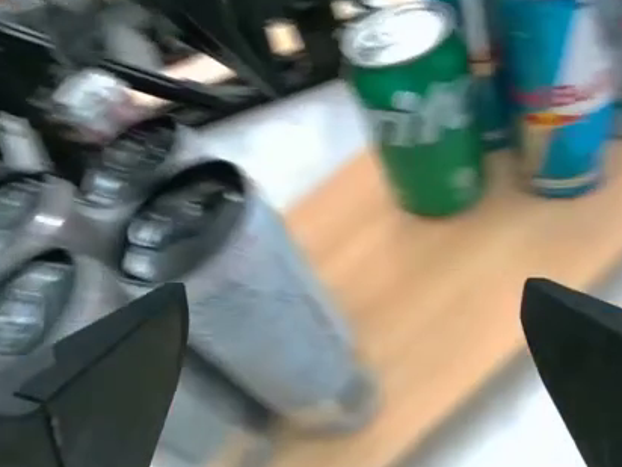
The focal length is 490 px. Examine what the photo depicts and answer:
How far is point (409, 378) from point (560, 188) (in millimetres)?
142

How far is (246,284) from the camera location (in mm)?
171

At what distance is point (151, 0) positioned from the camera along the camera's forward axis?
0.840 feet

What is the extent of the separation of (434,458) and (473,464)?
0.02 m

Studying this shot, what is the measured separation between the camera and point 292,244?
0.630 feet

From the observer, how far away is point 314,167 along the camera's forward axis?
18.50 inches

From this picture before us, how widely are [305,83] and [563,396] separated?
1.655 feet

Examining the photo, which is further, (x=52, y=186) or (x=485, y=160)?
(x=485, y=160)

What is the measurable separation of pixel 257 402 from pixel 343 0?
1.342 ft

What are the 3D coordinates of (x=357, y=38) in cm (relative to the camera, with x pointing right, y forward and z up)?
(2.5, 25.8, 10.4)

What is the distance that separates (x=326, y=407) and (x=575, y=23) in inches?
8.32

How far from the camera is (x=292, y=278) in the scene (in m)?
0.19

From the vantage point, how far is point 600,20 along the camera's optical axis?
212 millimetres

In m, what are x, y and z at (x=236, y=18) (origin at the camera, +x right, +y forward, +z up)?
(-0.043, 0.274, 0.122)

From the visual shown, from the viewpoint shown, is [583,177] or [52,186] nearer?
[52,186]

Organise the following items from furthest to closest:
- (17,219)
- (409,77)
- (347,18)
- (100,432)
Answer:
(347,18), (409,77), (17,219), (100,432)

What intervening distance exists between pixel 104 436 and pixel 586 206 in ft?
0.96

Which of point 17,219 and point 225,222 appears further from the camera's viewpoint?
point 17,219

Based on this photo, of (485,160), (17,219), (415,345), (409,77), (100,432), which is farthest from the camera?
(485,160)

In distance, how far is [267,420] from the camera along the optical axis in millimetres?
265

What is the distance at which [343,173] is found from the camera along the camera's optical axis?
380 mm

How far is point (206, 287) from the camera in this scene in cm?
16.4

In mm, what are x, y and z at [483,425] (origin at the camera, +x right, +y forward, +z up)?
(98, 277, -109)
